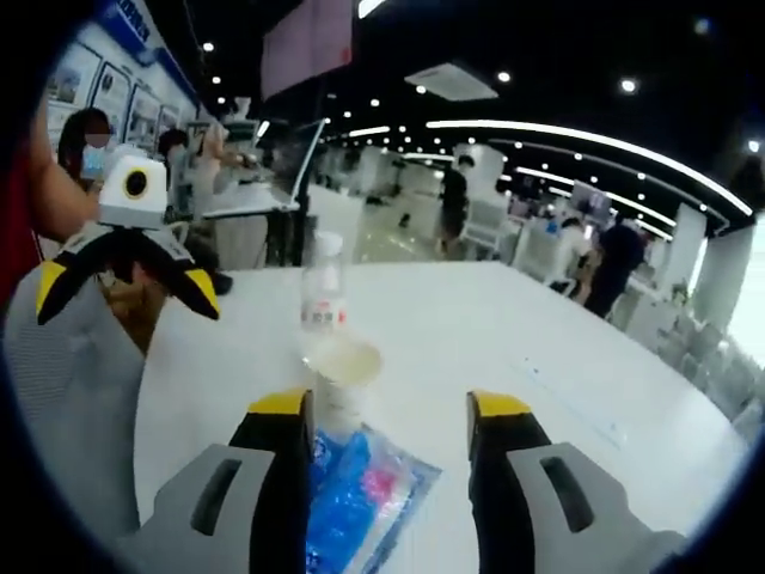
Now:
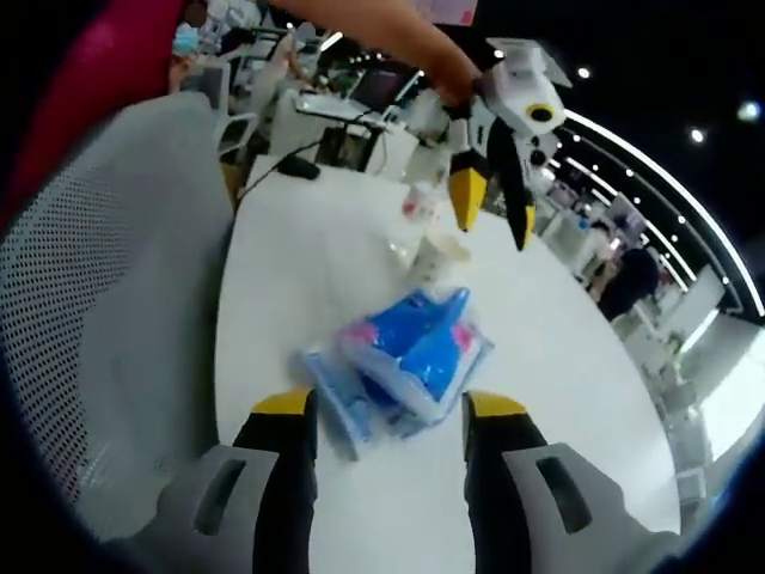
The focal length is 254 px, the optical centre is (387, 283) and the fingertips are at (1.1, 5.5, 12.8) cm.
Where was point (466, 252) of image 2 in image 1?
[377, 361]
